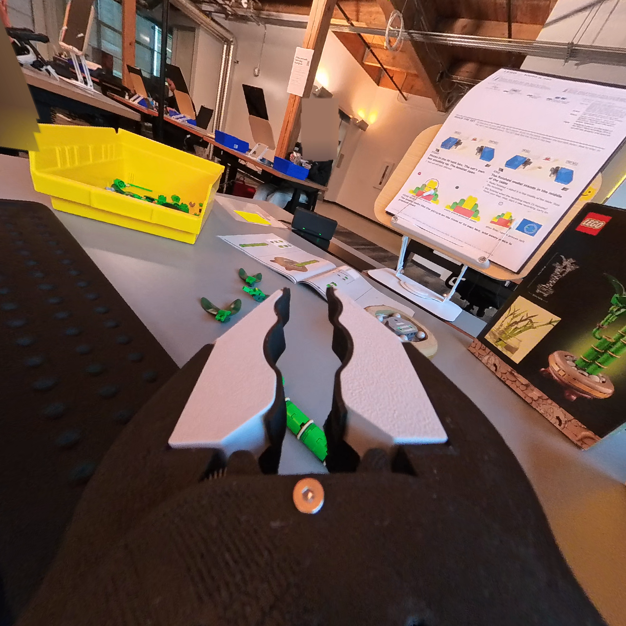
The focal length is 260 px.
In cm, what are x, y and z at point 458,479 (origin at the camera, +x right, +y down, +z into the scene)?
(3.1, 3.6, 5.6)

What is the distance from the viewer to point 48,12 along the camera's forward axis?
16.144 ft

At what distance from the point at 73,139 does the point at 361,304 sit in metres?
0.522

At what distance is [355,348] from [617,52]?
4.896 metres

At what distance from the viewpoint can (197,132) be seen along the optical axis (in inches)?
107.41

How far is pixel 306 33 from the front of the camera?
9.751 feet

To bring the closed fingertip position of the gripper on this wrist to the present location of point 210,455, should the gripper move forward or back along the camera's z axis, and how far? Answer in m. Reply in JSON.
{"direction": "back", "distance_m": 0.092}

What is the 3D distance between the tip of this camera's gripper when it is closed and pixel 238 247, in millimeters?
388

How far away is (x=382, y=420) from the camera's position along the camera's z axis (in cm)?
6.8

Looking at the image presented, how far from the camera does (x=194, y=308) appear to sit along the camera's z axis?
11.69 inches

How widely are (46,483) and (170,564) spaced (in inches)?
5.14

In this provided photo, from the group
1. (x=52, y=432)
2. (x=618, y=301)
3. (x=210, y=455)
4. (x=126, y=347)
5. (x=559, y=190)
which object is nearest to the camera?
(x=210, y=455)

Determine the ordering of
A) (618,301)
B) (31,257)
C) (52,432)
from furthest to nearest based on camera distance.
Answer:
1. (618,301)
2. (31,257)
3. (52,432)

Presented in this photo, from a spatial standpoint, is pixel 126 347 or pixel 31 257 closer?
pixel 126 347

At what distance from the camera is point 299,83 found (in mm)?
3127

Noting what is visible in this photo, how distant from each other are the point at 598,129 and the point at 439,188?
24.8 centimetres

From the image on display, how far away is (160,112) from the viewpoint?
8.666 ft

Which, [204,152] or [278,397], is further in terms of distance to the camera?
[204,152]

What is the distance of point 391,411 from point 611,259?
0.441 meters

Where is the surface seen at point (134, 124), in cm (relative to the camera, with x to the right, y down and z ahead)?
(-231.9, -244.6, 340.6)

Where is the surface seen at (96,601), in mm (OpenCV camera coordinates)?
(-32, 42, 39)

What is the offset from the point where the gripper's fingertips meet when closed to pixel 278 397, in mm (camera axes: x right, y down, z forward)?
(-8, 37, -79)

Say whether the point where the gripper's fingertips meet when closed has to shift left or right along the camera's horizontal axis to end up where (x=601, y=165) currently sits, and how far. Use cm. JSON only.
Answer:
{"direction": "right", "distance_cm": 47.4}

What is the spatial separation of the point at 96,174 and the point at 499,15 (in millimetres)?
5914

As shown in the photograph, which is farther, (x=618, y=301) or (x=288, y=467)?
(x=618, y=301)

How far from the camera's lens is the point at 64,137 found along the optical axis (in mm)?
380

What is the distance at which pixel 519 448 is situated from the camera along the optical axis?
28.9 centimetres
